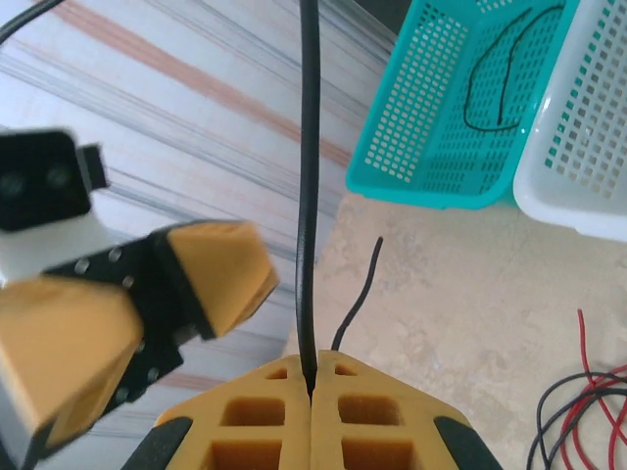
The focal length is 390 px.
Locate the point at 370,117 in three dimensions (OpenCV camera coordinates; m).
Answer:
(0.085, -0.165, 0.549)

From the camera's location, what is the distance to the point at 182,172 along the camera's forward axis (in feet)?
2.205

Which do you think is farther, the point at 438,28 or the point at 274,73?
the point at 274,73

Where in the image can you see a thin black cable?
[307, 147]

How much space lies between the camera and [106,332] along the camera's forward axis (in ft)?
0.351

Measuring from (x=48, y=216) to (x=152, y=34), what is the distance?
55.8 centimetres

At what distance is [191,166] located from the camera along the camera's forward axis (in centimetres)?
67.7

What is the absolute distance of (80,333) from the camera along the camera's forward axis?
4.16 inches

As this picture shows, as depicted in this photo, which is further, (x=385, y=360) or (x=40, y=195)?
(x=385, y=360)

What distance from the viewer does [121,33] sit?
0.595 metres

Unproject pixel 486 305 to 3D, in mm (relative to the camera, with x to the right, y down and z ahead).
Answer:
(193, 81, 424)

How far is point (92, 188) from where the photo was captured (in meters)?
0.188

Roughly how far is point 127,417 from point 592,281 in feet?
2.458

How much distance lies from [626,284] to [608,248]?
3.5 cm

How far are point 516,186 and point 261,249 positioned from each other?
252mm

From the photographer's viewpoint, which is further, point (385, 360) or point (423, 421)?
point (385, 360)

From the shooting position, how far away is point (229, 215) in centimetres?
72.3

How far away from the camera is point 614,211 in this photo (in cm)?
33.4
